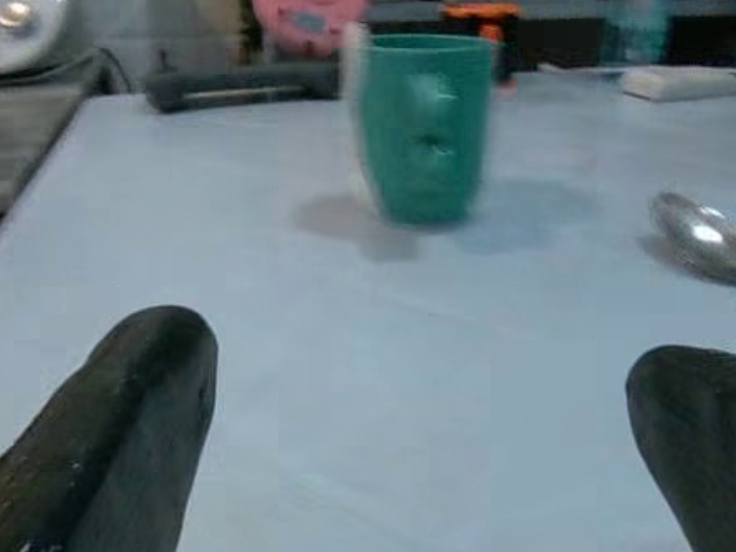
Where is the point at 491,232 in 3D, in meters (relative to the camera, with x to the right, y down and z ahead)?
(0.068, -0.024, 0.373)

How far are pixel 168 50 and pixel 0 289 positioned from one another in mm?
878

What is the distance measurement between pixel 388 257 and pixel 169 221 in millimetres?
138

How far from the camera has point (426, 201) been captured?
1.167ft

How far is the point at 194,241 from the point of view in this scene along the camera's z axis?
0.369 meters

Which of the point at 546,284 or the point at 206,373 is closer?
the point at 206,373

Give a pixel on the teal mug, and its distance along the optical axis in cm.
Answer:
(426, 121), 32.7 cm

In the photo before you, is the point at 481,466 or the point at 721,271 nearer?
the point at 481,466

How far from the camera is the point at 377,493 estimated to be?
0.193 metres

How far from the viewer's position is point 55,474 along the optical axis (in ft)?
0.201

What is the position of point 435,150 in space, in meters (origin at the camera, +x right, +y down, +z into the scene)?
(0.033, -0.062, 0.336)

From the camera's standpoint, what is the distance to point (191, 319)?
96 millimetres

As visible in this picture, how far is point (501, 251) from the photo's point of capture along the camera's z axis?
0.352m

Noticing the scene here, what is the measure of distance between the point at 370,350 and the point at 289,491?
8.1cm

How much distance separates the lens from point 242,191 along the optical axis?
44.5cm

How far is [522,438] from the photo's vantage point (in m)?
0.215

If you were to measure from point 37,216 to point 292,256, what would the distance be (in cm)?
17.5

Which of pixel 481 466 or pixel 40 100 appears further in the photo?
pixel 40 100
